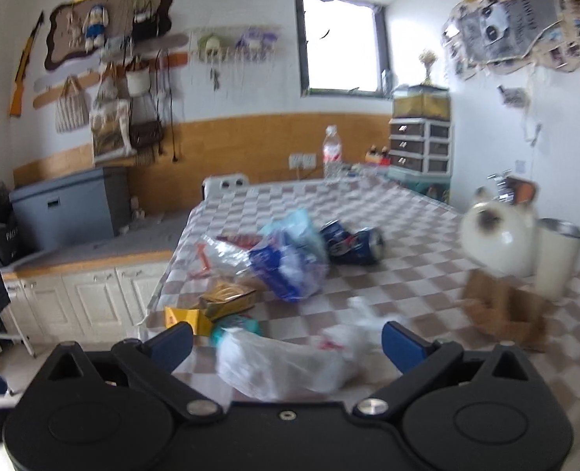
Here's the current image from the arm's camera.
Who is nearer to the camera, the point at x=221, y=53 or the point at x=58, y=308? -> the point at x=58, y=308
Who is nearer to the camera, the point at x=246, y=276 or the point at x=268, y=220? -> the point at x=246, y=276
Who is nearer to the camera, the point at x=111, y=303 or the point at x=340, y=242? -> the point at x=340, y=242
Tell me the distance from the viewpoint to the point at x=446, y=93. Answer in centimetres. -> around 124.9 centimeters
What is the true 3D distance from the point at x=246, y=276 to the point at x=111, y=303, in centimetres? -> around 122.9 centimeters
